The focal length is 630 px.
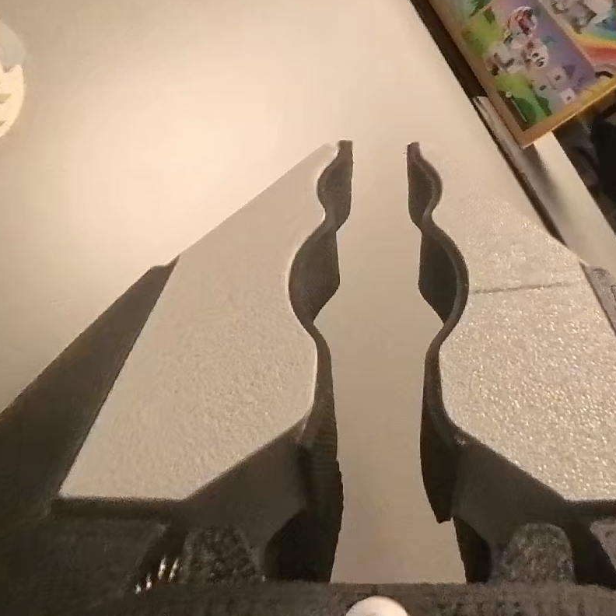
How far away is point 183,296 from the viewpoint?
0.09 m

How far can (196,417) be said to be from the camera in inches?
3.07

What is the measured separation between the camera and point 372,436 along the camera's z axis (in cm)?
20.0

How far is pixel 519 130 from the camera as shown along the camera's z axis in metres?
0.44

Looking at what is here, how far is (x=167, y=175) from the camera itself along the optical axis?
18.3 centimetres

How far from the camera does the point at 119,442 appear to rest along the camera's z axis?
7.7cm

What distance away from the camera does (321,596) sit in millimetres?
58

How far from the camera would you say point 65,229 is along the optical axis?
154mm

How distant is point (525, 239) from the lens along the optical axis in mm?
97
